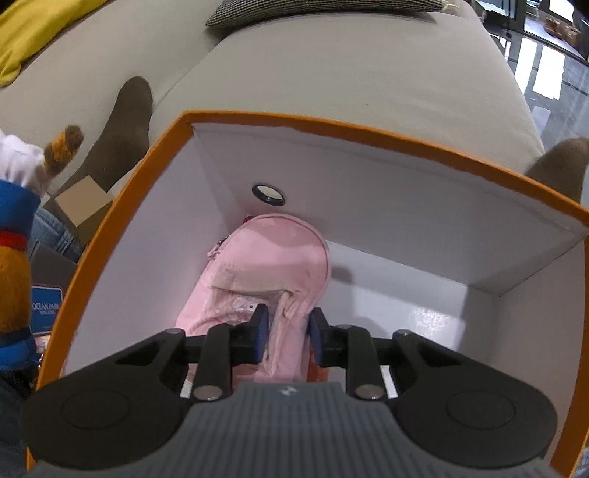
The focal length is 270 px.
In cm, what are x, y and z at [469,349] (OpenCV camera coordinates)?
(11.8, 6.8, 14.9)

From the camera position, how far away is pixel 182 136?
145 mm

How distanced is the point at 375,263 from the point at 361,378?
0.135m

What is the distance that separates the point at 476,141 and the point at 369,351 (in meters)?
0.227

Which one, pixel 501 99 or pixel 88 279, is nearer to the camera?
pixel 88 279

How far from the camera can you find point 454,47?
0.259 m

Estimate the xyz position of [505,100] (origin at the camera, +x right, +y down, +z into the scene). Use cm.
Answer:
(25.2, -17.5, 21.8)

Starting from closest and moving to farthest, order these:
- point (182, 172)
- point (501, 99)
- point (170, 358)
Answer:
point (170, 358), point (182, 172), point (501, 99)

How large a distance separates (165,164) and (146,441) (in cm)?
14.0

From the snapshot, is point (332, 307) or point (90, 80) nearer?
point (332, 307)

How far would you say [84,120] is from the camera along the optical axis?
0.342 meters

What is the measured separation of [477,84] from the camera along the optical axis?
0.736 feet

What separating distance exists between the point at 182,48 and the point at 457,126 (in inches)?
23.67

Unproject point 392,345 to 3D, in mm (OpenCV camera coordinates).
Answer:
(33, 33, 84)

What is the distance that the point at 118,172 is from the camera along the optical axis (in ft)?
1.062

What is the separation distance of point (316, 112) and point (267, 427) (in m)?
0.263

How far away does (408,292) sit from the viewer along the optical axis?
0.575 ft

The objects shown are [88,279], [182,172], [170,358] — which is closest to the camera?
[170,358]

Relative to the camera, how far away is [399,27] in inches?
11.92

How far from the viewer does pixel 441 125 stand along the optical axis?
0.685ft

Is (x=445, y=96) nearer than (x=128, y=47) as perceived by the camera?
Yes

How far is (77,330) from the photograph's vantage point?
106 mm
